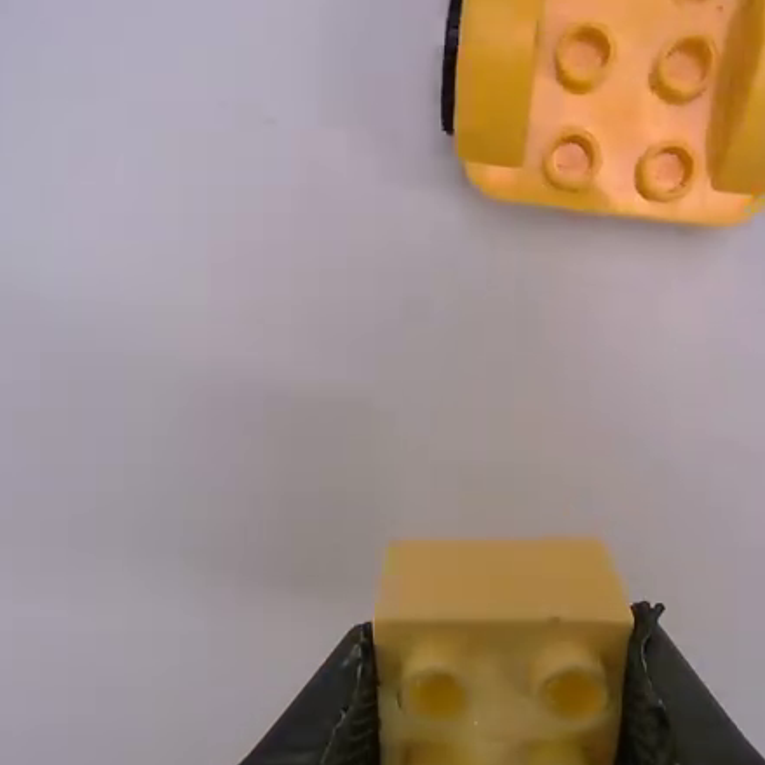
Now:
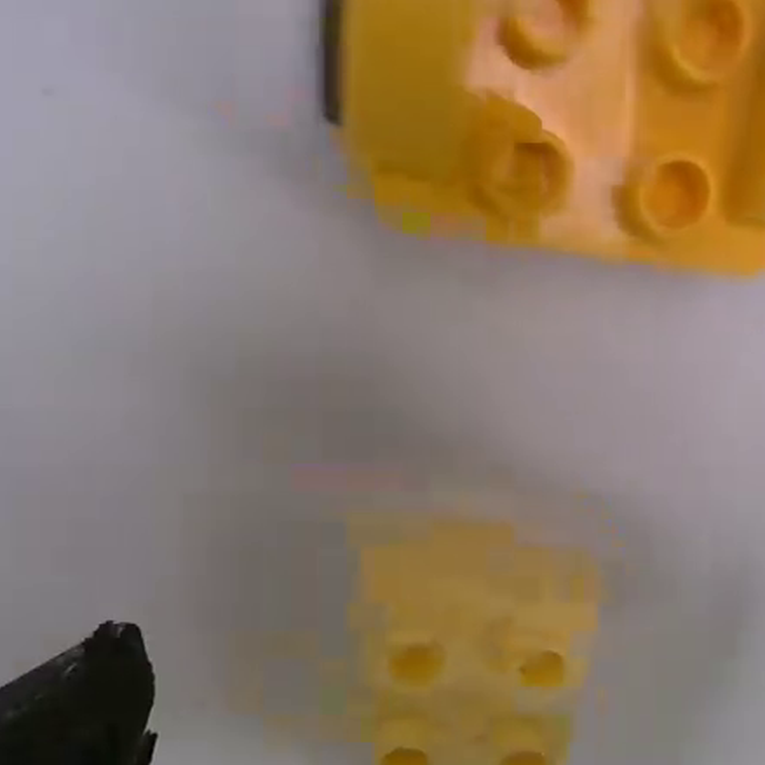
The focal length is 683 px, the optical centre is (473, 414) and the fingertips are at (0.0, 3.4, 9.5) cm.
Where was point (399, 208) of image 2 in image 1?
[490, 185]
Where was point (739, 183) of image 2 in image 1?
[715, 160]
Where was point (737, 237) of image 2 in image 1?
[720, 198]
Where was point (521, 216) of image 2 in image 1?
[570, 188]
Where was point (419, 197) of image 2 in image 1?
[503, 177]
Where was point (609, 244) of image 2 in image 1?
[630, 206]
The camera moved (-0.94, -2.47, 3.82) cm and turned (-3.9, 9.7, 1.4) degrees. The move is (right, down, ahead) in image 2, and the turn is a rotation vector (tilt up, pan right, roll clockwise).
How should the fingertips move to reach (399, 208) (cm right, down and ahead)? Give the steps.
In image 1: (490, 185)
Lens distortion: small
Corrected for the turn = (490, 185) rotated by (3.9, -9.7, -1.4) degrees = (366, 130)
Parallax in y = 130 - 208 = -78 px
Pixels from centre = 130 - 414 = -284 px
Depth = (focal length · move down - pixels from centre · move ahead) / parallax = (683 · (-2.47) - (-284) · 3.82) / (-78) = (-1687.01 - (-1084.88)) / (-78) = -602.13 / (-78) = 7.7 cm
Right of the camera = (x - centre x) · depth / focal length = (399 - 473) · 7.7 / 683 = -0.8 cm
Down from the camera = (y - centre y) · depth / focal length = (208 - 414) · 7.7 / 683 = -2.3 cm
From the fingertips = (right, down, depth) - fingertips = (-0.8, -2.3, 7.7) - (0.0, 3.4, 9.5) = (-0.8, -5.7, -1.8) cm
Would closing now pinch that exact spot? no
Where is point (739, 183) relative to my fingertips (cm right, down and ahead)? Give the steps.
In image 1: (715, 160)
Lens distortion: small
Corrected for the turn = (715, 160) rotated by (3.9, -9.7, -1.4) degrees = (589, 114)
Parallax in x = 589 - 739 = -150 px
Pixels from centre = 589 - 473 = 116 px
Depth = (focal length · move right - pixels from centre · move ahead) / parallax = (683 · (-0.94) - 116 · 3.82) / (-150) = (-642.02 - 443.12) / (-150) = -1085.14 / (-150) = 7.2 cm
Right of the camera = (x - centre x) · depth / focal length = (739 - 473) · 7.2 / 683 = 2.8 cm
Down from the camera = (y - centre y) · depth / focal length = (183 - 414) · 7.2 / 683 = -2.4 cm
From the fingertips = (right, down, depth) - fingertips = (2.8, -2.4, 7.2) - (0.0, 3.4, 9.5) = (2.8, -5.8, -2.3) cm
Would closing now pinch that exact spot? no
